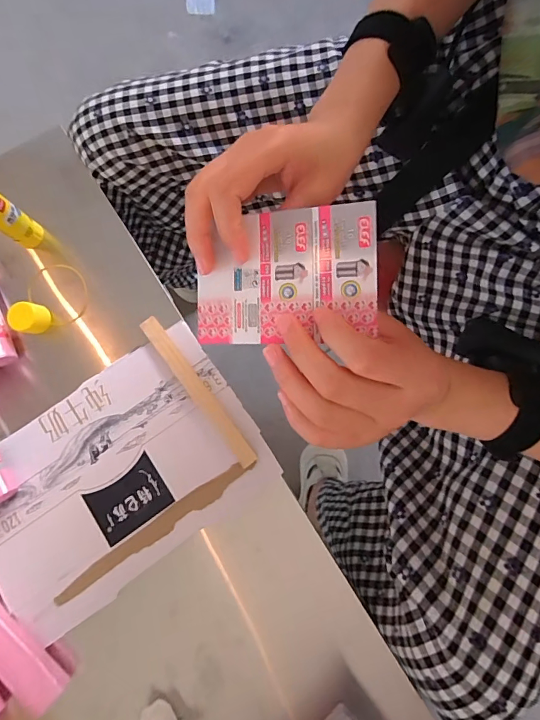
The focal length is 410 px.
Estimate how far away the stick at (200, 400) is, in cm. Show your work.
Edges: (146, 319), (253, 467)
Actual size ≈ 17.9 cm
Apparent size = √((253 − 146)² + (467 − 319)²) = 183 px
Depth = focal length × actual size ÷ apparent size = 410 × 17.9 ÷ 183 = 40.1 cm
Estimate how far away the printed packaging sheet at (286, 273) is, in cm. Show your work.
Edges: (197, 280), (377, 280)
Actual size ≈ 10.8 cm
Apparent size = 377 − 197 = 180 px
Depth = focal length × actual size ÷ apparent size = 410 × 10.8 ÷ 180 = 24.6 cm
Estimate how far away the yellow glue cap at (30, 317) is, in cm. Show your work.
Edges: (6, 317), (53, 317)
Actual size ≈ 4.7 cm
Apparent size = 53 − 6 = 47 px
Depth = focal length × actual size ÷ apparent size = 410 × 4.7 ÷ 47 = 41.0 cm
